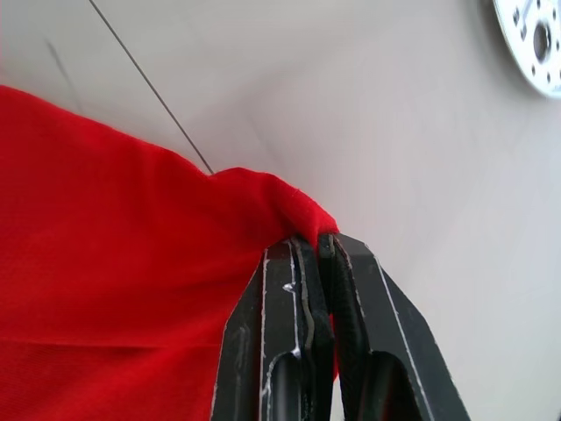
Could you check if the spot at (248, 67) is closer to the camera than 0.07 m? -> no
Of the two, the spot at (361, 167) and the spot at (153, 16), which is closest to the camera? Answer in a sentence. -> Pretty sure it's the spot at (153, 16).
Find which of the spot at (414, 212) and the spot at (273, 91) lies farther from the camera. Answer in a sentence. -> It would be the spot at (414, 212).
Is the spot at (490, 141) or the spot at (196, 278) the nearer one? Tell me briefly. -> Should be the spot at (196, 278).
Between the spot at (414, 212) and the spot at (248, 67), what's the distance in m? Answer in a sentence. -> I get 0.101 m.
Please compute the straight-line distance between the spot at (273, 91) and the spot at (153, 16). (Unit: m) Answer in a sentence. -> It comes to 0.041 m.
